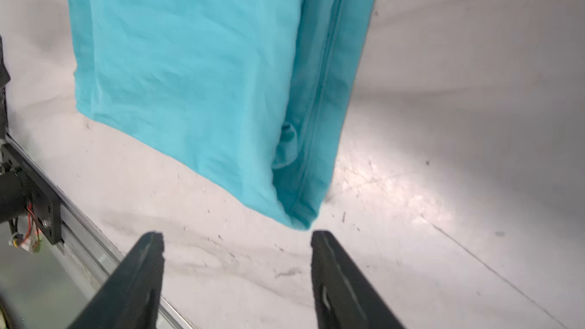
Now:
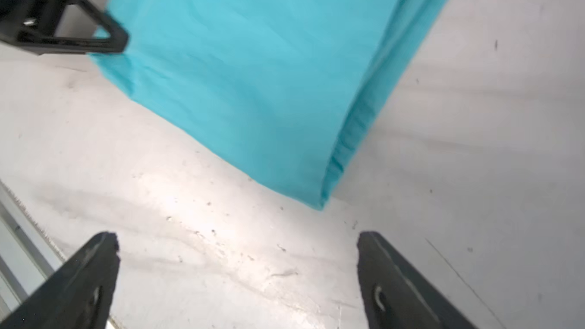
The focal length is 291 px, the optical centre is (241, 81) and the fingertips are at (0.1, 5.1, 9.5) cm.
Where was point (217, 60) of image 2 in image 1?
[171, 74]
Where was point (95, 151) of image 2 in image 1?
[121, 179]
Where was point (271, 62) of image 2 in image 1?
[220, 58]
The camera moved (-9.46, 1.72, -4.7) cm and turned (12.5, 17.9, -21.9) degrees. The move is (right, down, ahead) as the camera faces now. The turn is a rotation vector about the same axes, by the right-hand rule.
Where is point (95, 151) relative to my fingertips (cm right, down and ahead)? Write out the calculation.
Match in image 1: (121, 179)
Lens distortion: small
Without the rotation = (121, 179) rotated by (-12.5, -17.9, 21.9) degrees = (-81, 196)
Shift in x = -81 - 95 = -176 px
Pixels from centre = -81 - 241 = -322 px
Depth = (focal length * move right - pixels from centre * move ahead) / shift = (291 * (-9.46) - (-322) * (-4.7)) / (-176) = (-2752.86 - 1513.4) / (-176) = -4266.26 / (-176) = 24.2 cm
Right of the camera ~ -12.1 cm
Down from the camera ~ 5.5 cm
Offset = (right, down, depth) - fingertips = (-12.1, 5.5, 24.2) - (0.1, 5.1, 9.5) = (-12.2, 0.4, 14.7) cm
Between the fingers? no
